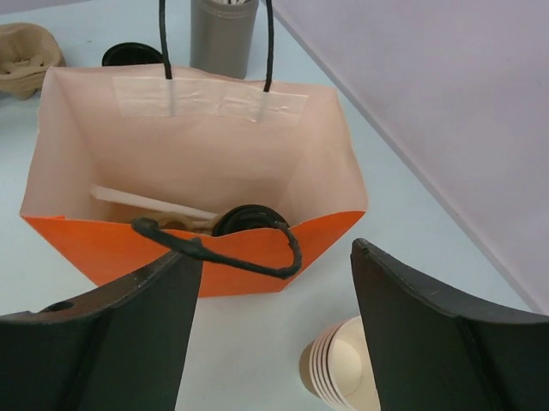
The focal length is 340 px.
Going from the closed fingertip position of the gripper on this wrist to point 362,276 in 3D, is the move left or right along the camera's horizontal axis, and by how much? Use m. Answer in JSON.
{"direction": "right", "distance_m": 0.035}

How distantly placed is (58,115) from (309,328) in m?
0.37

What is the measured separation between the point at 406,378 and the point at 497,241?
0.59m

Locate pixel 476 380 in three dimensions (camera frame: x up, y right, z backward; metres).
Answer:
(-0.031, 0.036, -0.060)

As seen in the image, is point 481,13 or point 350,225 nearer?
point 350,225

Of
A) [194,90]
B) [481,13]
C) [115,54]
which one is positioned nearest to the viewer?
[194,90]

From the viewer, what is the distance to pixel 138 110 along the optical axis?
0.27 m

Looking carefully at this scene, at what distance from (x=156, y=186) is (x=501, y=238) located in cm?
54.9

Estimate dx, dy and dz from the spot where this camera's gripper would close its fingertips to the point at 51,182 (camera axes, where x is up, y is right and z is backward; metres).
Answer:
(0.033, -0.146, -0.066)

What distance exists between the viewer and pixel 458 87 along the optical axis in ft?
1.67

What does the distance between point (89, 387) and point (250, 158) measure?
304mm

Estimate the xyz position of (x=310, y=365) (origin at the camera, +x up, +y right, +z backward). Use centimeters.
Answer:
(-16.3, 3.3, -34.6)

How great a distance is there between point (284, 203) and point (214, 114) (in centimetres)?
16.0

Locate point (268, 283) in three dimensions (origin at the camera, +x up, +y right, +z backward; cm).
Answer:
(-9.1, -1.1, -40.4)

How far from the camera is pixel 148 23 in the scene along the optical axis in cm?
63.5

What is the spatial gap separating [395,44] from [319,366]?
1.704 feet

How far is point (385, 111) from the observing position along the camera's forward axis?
643 mm

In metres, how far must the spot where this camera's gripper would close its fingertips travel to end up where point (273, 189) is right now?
0.27

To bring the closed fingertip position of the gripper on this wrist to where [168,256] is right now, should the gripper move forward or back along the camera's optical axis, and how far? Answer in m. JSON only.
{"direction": "back", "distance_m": 0.030}

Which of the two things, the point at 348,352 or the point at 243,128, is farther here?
the point at 348,352

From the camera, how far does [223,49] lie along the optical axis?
536 mm

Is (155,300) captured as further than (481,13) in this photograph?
No

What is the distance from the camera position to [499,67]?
45.2 centimetres

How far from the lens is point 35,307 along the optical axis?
1.274 feet

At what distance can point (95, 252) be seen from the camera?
0.23 m

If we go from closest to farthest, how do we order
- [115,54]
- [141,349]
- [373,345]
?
[141,349] → [373,345] → [115,54]

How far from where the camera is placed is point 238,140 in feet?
1.08
